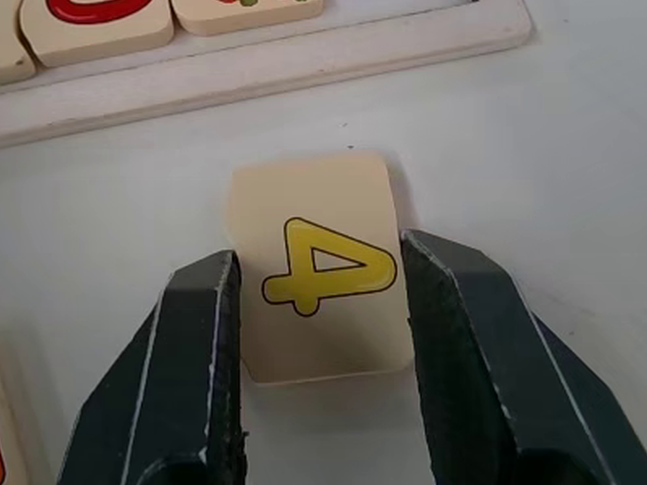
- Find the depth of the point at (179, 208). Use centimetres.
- ~10.7 cm
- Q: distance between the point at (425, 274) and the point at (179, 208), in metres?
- ~0.043 m
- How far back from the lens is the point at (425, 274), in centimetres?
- ~9.2 cm
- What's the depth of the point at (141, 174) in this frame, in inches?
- ~4.3 in
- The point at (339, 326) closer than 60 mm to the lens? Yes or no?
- no
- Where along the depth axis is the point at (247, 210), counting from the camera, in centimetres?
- ~10.5 cm
